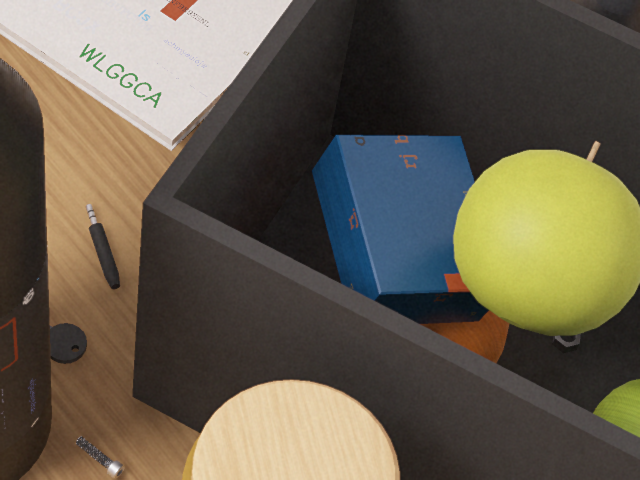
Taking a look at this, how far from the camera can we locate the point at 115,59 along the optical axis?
96.8 centimetres

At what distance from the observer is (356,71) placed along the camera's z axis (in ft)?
3.00

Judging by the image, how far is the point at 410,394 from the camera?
2.420ft

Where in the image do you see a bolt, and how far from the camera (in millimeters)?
(101, 458), 844 millimeters

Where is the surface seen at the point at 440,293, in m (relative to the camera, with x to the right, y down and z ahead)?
(0.053, 0.024, 0.782)

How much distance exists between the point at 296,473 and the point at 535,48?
25.8 cm

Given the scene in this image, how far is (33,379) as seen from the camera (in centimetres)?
77.8

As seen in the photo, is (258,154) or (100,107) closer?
(258,154)

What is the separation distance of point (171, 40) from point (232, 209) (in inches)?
6.91

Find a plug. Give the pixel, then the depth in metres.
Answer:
[103, 250], 0.904 metres

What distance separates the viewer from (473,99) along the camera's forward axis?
885mm

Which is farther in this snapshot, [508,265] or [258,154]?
[258,154]

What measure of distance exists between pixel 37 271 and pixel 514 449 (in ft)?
0.68

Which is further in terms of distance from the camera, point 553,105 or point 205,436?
point 553,105

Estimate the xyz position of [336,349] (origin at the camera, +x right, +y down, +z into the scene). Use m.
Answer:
(0.007, 0.046, 0.740)

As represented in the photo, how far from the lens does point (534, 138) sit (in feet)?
2.90

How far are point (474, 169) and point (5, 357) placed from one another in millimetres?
297

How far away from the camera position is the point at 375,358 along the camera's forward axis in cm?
73.0

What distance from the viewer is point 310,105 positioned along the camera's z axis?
887mm
